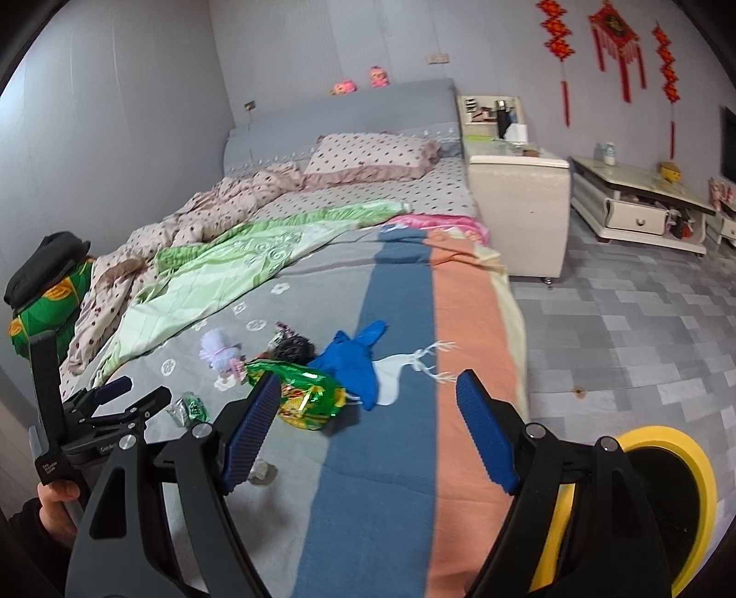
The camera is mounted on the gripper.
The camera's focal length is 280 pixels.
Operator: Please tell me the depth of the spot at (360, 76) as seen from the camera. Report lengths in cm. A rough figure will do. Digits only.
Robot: 173
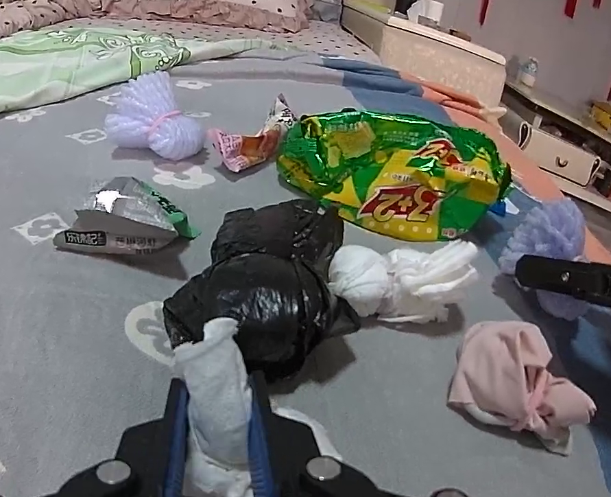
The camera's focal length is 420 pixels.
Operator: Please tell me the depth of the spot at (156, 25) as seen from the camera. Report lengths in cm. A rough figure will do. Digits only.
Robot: 125
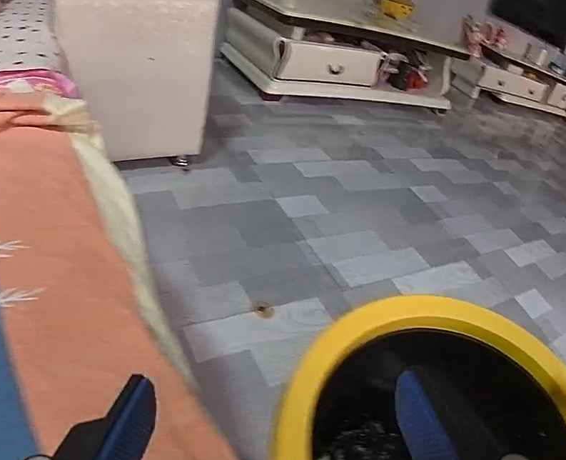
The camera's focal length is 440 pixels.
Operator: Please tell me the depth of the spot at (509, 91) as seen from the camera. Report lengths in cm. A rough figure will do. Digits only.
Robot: 334
